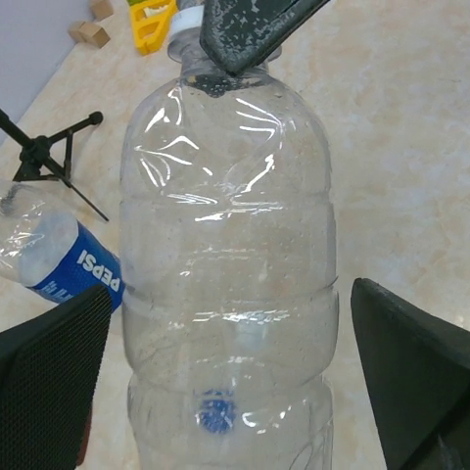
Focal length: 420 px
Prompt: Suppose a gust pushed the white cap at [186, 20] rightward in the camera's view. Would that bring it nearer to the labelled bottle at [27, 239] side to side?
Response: No

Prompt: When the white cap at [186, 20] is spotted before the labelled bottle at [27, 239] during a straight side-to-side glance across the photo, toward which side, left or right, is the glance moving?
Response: Left

